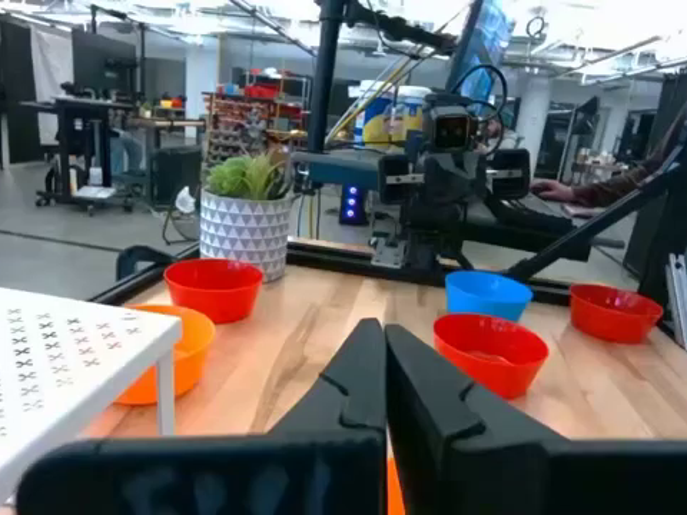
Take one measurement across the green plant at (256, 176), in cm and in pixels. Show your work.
Actual size ≈ 12.4 cm
Edge pixels: (208, 176), (284, 176)
Apparent size = 284 − 208 = 76 px
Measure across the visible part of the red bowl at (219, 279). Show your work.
Actual size ≈ 11.7 cm
Edge pixels: (169, 291), (258, 291)
Apparent size = 258 − 169 = 89 px
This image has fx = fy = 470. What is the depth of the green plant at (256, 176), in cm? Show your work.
Distance = focal length × actual size ÷ apparent size = 470 × 12.4 ÷ 76 = 76.7 cm
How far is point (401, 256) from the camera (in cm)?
90.5
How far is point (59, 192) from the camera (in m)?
3.62
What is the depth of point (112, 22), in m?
4.45
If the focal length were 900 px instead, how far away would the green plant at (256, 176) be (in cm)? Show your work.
Distance = focal length × actual size ÷ apparent size = 900 × 12.4 ÷ 76 = 146.8 cm
